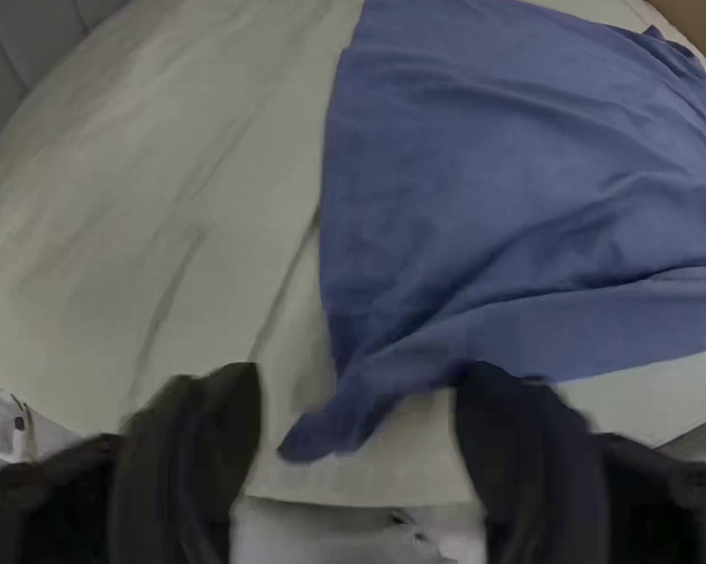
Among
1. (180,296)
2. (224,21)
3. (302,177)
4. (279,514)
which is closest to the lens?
(279,514)

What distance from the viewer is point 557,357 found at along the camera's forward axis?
0.147m

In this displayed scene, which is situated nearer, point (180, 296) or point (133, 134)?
point (180, 296)

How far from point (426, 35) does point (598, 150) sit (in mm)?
188

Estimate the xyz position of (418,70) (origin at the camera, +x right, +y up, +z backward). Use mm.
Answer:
(52, 164, -213)

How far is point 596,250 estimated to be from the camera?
154 mm

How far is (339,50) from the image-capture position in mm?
226

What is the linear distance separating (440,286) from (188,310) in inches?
4.60

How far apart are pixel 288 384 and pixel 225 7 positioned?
16.67 inches

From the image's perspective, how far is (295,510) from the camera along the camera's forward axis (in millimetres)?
115

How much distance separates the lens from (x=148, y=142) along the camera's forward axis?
0.186m

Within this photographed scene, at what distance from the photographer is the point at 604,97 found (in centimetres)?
21.7

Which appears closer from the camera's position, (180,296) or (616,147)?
(180,296)

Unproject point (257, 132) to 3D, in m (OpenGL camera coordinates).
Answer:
(-0.061, 0.093, -0.186)

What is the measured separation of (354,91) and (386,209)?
0.344 ft

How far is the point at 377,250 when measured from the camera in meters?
0.153

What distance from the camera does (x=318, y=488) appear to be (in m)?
0.118

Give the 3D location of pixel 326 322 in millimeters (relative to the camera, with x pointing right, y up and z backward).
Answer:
(-11, -18, -141)

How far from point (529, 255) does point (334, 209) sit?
0.104 meters

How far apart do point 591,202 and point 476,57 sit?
6.62 inches

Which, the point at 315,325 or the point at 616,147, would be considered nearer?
the point at 315,325

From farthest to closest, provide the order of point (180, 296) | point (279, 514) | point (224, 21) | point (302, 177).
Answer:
point (224, 21) → point (302, 177) → point (180, 296) → point (279, 514)

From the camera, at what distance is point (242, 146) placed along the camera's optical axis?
0.593 ft
